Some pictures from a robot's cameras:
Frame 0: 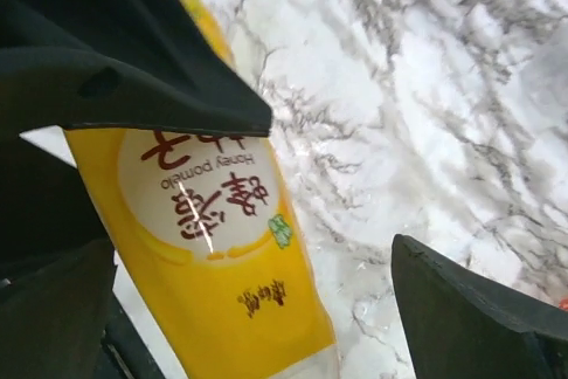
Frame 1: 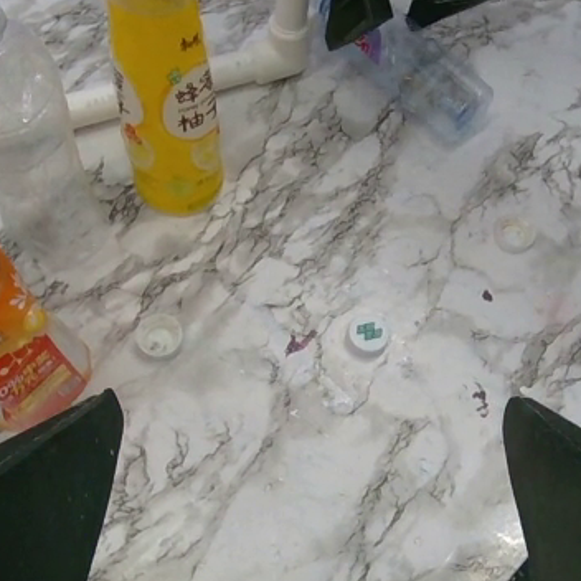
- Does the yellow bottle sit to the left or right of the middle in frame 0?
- Left
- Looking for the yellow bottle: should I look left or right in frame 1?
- Left
